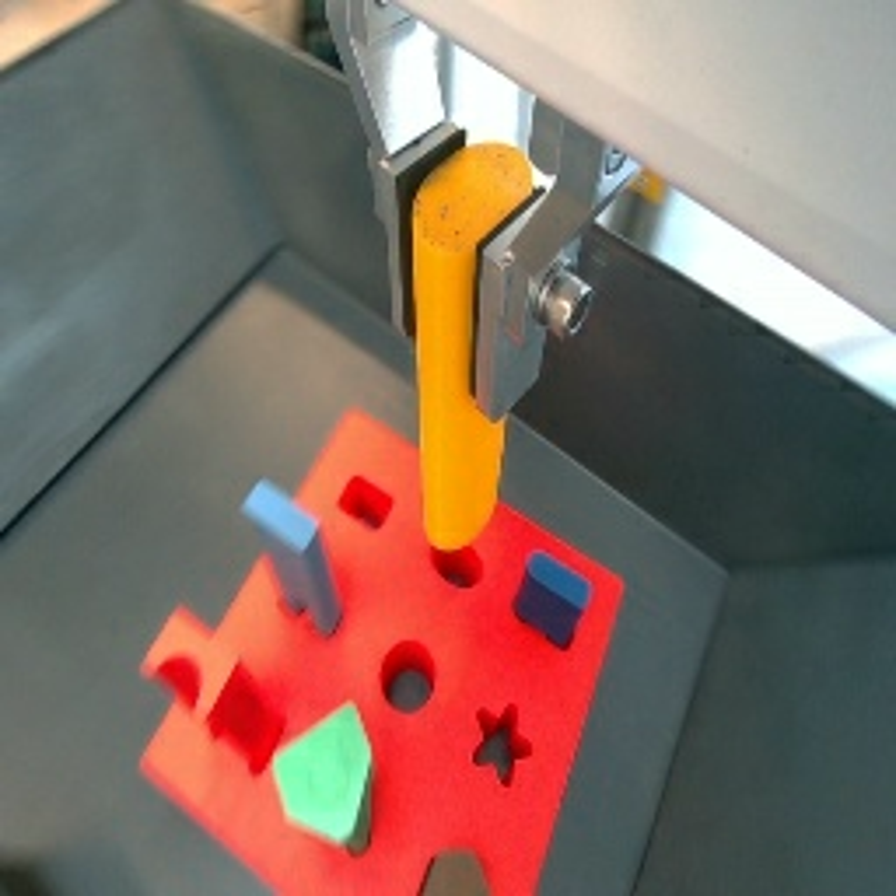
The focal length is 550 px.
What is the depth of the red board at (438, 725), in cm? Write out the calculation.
True size ≈ 22.7 cm
Edges: (236, 602), (558, 799)
Size in the image = √((558 − 236)² + (799 − 602)²) = 377 px
Distance from the camera = focal length × true size / size in the image = 550 × 22.7 / 377 = 33.1 cm
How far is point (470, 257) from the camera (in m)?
0.119
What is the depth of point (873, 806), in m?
0.288
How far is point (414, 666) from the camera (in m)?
0.388
